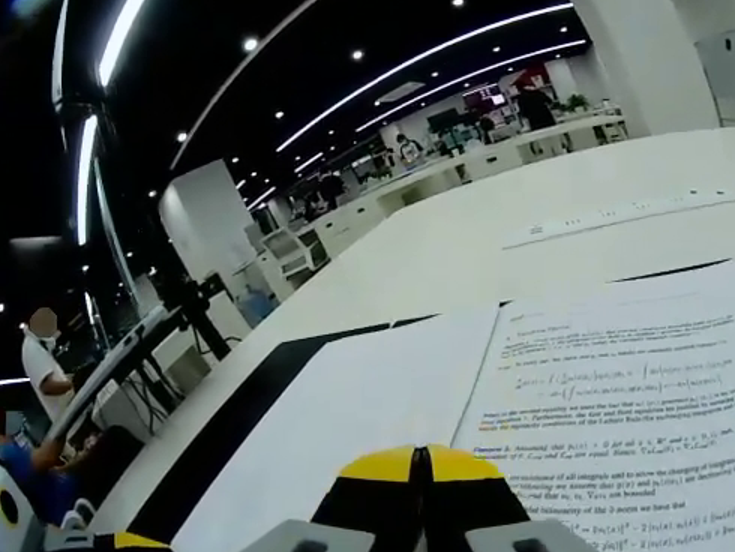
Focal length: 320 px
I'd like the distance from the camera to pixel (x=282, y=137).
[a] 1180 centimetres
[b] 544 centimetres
[b] 544 centimetres

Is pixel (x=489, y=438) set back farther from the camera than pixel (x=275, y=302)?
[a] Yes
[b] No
[b] No

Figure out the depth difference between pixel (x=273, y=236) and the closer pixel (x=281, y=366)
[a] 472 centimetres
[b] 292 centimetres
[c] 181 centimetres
[b] 292 centimetres

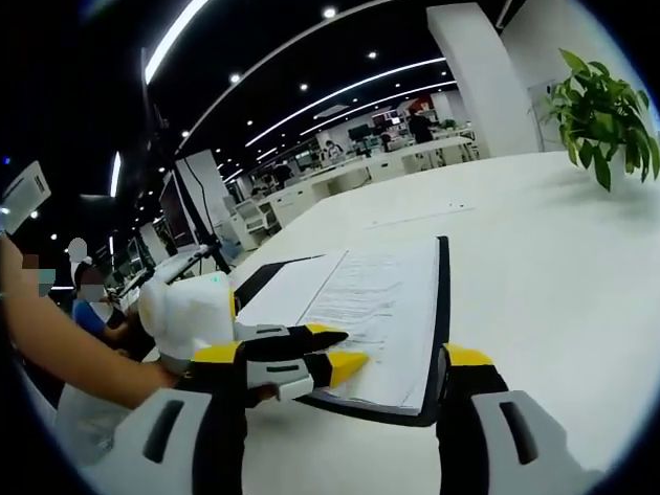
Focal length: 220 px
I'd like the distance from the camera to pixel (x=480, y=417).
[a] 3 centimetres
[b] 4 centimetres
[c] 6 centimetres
[c] 6 centimetres

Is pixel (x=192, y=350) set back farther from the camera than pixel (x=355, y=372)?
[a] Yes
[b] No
[b] No

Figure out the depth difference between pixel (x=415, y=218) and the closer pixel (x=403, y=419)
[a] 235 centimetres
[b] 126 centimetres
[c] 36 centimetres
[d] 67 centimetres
[c] 36 centimetres

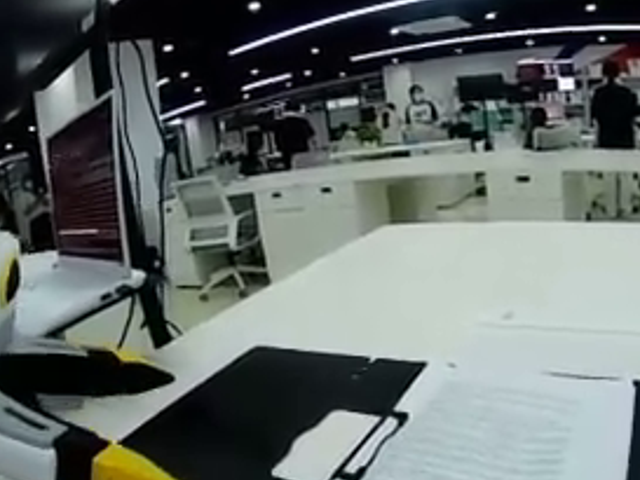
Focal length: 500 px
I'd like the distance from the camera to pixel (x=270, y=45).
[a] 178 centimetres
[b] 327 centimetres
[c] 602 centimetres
[c] 602 centimetres

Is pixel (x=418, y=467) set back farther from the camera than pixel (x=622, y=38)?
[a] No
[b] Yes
[a] No

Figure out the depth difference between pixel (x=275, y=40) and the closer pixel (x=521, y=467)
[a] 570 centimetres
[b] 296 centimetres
[a] 570 centimetres

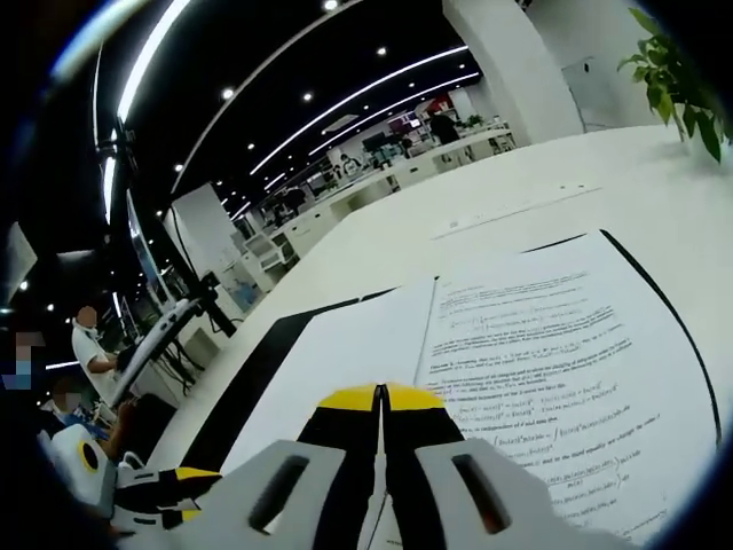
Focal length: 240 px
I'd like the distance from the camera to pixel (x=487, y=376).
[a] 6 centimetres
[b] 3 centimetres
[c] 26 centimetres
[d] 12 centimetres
[d] 12 centimetres

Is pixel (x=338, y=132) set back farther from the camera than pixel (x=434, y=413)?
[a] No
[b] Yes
[b] Yes

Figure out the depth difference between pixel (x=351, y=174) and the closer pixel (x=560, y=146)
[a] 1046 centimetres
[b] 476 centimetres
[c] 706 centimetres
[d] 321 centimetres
[b] 476 centimetres

